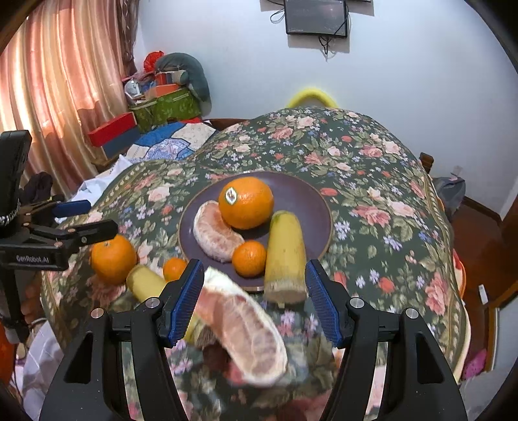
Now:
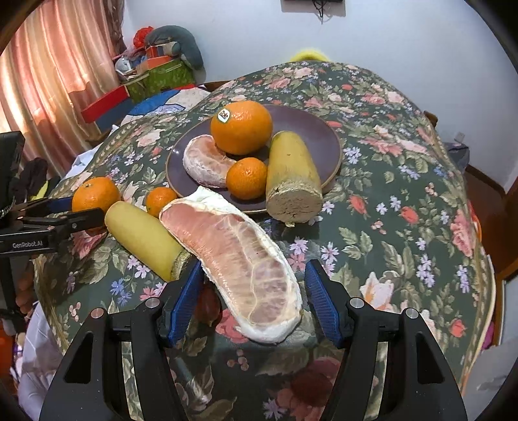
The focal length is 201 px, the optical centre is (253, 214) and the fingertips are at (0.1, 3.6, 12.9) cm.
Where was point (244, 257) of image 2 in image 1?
[246, 329]
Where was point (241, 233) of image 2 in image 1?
[243, 311]
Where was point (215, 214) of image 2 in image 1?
[223, 295]
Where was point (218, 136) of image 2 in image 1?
[225, 213]
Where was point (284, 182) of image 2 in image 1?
[278, 280]
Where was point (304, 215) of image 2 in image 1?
[292, 299]
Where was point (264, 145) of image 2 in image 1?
[266, 222]
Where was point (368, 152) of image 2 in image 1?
[357, 225]
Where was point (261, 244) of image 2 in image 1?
[258, 318]
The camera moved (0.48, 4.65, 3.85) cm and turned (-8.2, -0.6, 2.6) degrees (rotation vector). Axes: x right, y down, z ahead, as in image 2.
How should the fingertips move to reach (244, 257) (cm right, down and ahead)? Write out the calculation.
Match in image 1: (246, 329)
Lens distortion: too large to triangulate
Depth ≈ 11.3 cm
Right of the camera = (x − centre x) × depth ÷ focal length = (244 − 253) × 11.3 ÷ 201 = -0.5 cm
Down from the camera = (y − centre y) × depth ÷ focal length = (257 − 214) × 11.3 ÷ 201 = 2.4 cm
Offset = (right, down, depth) − fingertips = (-0.5, 2.4, 11.3) − (0.1, 3.6, 12.9) = (-0.6, -1.2, -1.6) cm
Between the fingers? maybe
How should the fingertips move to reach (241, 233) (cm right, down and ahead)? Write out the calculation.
Match in image 1: (243, 311)
Lens distortion: too large to triangulate
Depth ≈ 12.5 cm
Right of the camera = (x − centre x) × depth ÷ focal length = (241 − 253) × 12.5 ÷ 201 = -0.7 cm
Down from the camera = (y − centre y) × depth ÷ focal length = (233 − 214) × 12.5 ÷ 201 = 1.2 cm
Offset = (right, down, depth) − fingertips = (-0.7, 1.2, 12.5) − (0.1, 3.6, 12.9) = (-0.8, -2.4, -0.4) cm
Between the fingers? no
